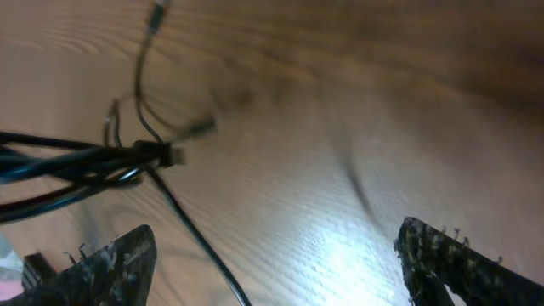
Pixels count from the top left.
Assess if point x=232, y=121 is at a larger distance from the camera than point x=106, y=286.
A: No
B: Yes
B
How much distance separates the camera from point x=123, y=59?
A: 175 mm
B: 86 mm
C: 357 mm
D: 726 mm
C
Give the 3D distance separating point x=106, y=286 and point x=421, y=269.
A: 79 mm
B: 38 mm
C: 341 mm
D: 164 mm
A
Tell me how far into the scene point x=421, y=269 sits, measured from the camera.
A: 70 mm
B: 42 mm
A
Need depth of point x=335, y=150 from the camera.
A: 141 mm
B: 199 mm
B
